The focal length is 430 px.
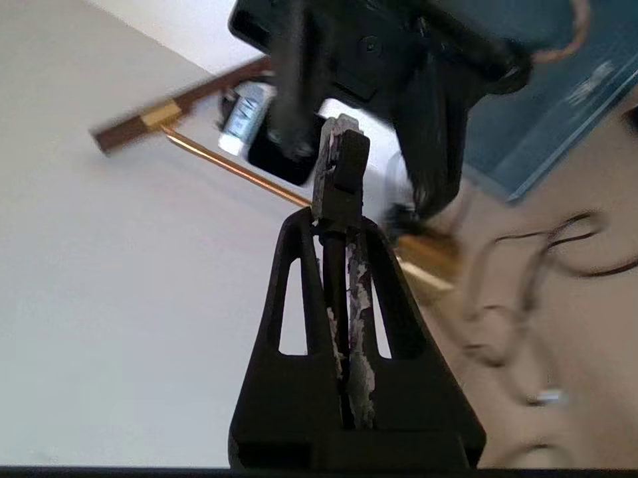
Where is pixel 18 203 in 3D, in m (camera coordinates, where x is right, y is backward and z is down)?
(-0.358, -0.492, -0.042)

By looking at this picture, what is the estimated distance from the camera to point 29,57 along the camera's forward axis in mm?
608

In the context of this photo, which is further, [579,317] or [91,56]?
[91,56]

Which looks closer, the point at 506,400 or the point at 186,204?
the point at 506,400

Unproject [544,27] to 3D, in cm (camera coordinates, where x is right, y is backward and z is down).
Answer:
(22.4, -44.5, -21.1)

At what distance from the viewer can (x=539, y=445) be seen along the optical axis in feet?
1.303

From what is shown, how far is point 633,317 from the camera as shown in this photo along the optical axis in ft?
1.247

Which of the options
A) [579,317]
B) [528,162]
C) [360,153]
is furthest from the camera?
[528,162]

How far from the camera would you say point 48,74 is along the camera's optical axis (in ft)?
1.991

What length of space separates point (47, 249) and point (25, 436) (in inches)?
8.01

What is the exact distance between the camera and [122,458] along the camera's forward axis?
1.319ft

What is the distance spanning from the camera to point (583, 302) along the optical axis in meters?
0.427

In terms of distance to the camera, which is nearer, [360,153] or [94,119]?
[360,153]

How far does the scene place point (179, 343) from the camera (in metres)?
0.493

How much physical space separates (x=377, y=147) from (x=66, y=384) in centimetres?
60.4

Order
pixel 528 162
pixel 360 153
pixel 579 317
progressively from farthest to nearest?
pixel 528 162, pixel 579 317, pixel 360 153

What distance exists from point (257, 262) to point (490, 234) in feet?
1.054

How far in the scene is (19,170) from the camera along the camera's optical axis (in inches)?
20.20

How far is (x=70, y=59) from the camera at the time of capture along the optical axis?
2.104 ft

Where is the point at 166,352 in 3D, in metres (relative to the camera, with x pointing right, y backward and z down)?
(-0.174, -0.481, 0.130)

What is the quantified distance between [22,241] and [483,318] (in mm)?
549

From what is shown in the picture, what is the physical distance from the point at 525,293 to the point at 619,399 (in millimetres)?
155

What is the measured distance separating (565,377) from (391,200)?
1.523ft
